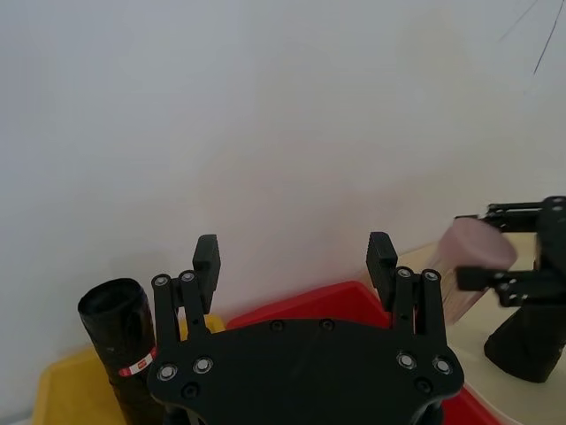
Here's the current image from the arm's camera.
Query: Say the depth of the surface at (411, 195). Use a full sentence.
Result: The surface at (411, 195) is at a depth of 45.2 cm.
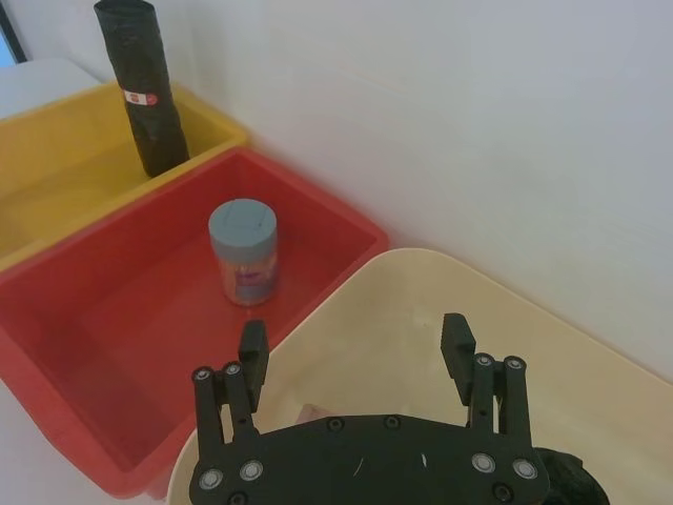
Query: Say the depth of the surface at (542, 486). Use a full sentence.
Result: The surface at (542, 486) is at a depth of 9.7 cm.
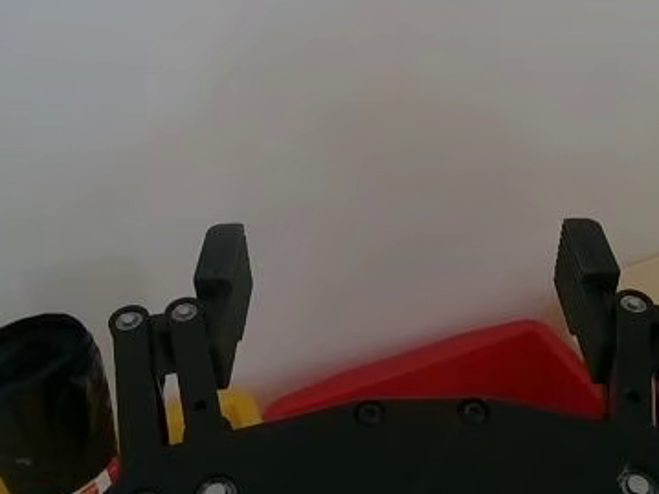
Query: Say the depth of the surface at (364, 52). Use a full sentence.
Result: The surface at (364, 52) is at a depth of 33.8 cm.
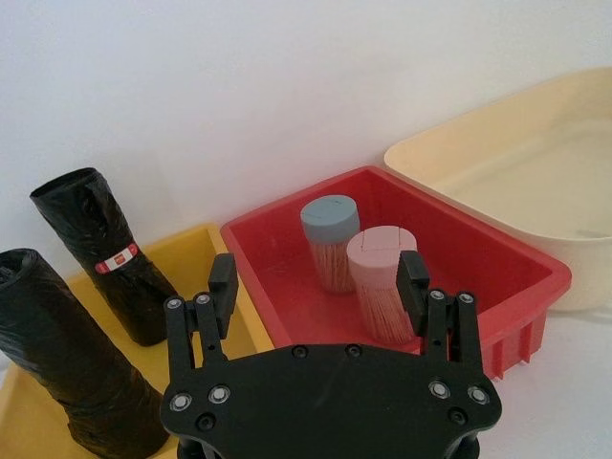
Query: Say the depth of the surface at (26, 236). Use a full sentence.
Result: The surface at (26, 236) is at a depth of 34.3 cm.
